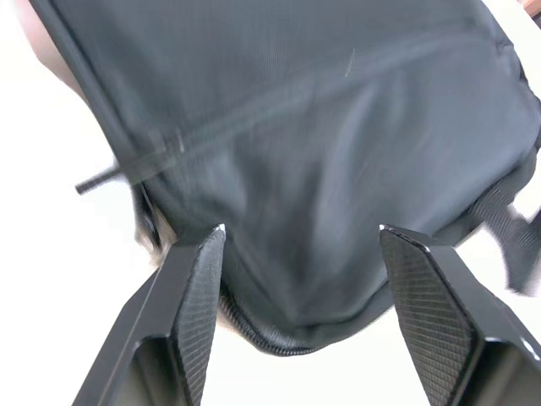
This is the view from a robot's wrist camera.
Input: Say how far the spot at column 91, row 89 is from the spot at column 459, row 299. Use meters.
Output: 0.142 m
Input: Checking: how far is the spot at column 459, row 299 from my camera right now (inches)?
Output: About 2.5 in.
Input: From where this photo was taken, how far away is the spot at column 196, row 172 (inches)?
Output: Looks like 4.9 in.
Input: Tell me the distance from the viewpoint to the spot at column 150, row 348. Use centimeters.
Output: The camera is 5.8 cm from the spot at column 150, row 348.
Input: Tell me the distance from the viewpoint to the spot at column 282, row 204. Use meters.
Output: 0.133 m from the camera.
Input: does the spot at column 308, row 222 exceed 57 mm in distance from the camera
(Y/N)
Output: Y
